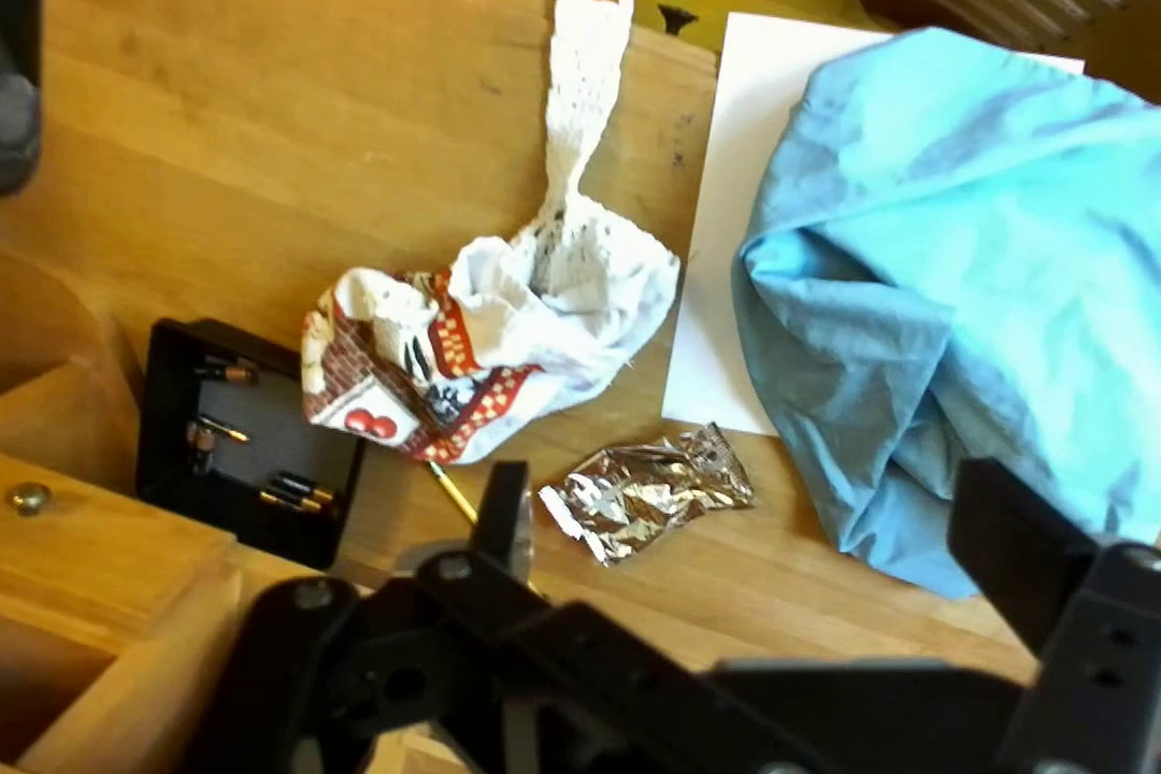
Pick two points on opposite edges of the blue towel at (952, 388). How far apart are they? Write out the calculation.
Actual size ~ 34.9 cm
Edge pixels: (868, 564), (1101, 80)
Size in pixels = sqrt((1101 - 868)**2 + (564 - 80)**2) = 537 px
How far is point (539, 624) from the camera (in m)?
0.095
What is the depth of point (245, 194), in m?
0.570
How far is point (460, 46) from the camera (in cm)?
50.5
